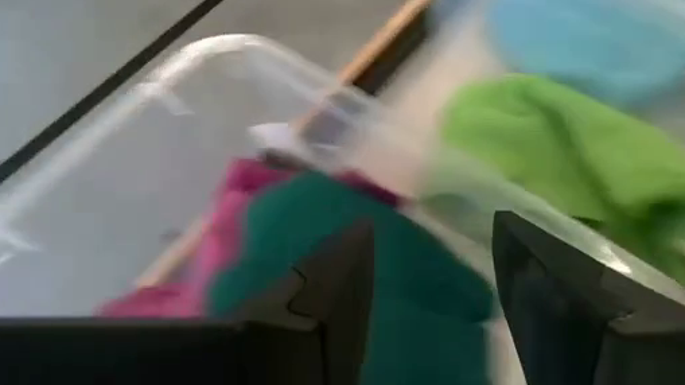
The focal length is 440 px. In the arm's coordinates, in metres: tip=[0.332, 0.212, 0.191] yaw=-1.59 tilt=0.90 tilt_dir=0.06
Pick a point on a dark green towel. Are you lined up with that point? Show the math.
Dark green towel: at (396, 282)
Going straight down, the gripper lands at: (445, 293)
Offset right in the image ~ -0.017 m
Offset up in the image ~ 0.003 m
Image right, in the arm's axes = (cos(yaw), sin(yaw)) = (cos(-1.59), sin(-1.59)) = (-0.019, -1.000)
Image up, in the arm's axes = (-sin(yaw), cos(yaw)) = (1.000, -0.019)
Move = offset right * image right + offset up * image up = -0.017 * (-0.019, -1.000) + 0.003 * (1.000, -0.019) = (0.003, 0.017) m
Goal = tip + move = (0.332, 0.212) + (0.003, 0.017) = (0.335, 0.229) m
Length of the move = sqrt(0.003**2 + 0.017**2) = 0.017 m
Lined up (within 0.02 m)? 0.017 < 0.02, so yes
